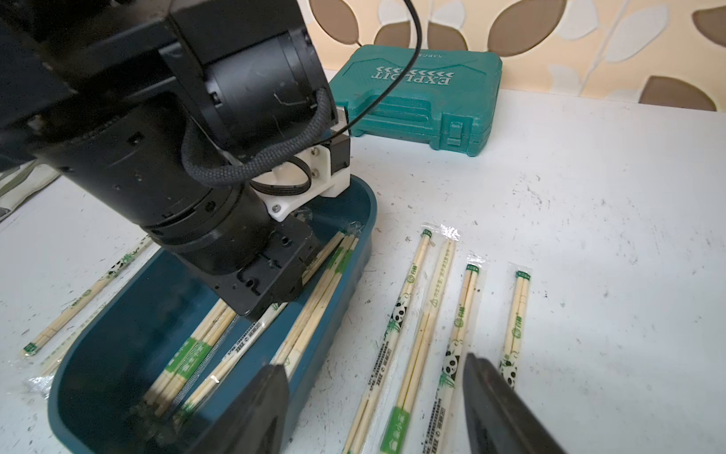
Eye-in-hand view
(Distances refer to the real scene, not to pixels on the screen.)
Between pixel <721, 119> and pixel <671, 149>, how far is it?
0.111 meters.

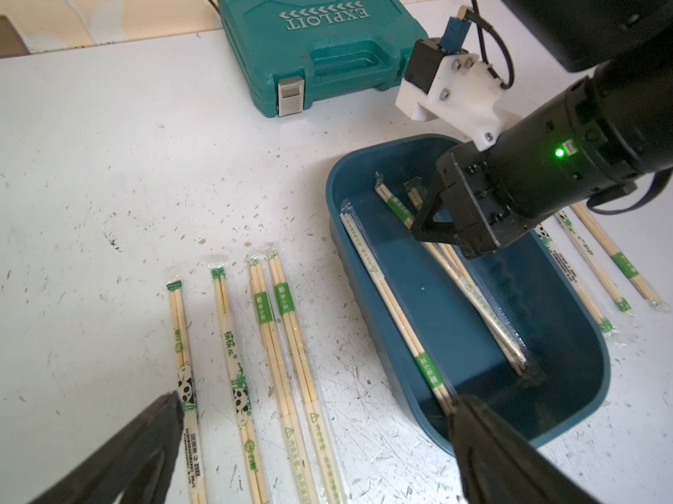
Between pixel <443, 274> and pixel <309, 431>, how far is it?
0.187 meters.

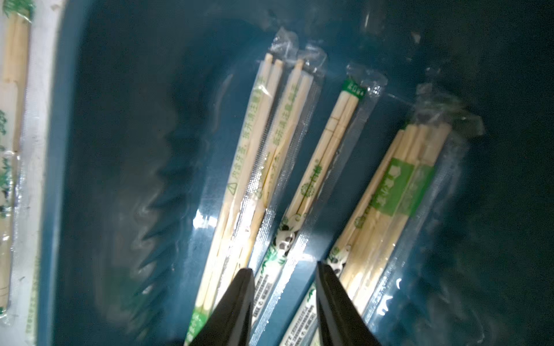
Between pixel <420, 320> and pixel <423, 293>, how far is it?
0.013 meters.

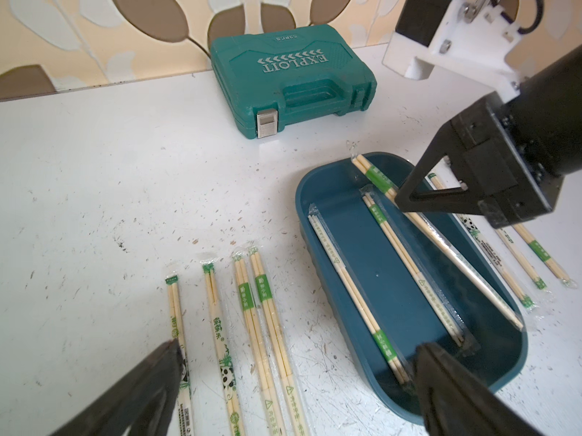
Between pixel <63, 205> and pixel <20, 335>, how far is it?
0.142 meters.

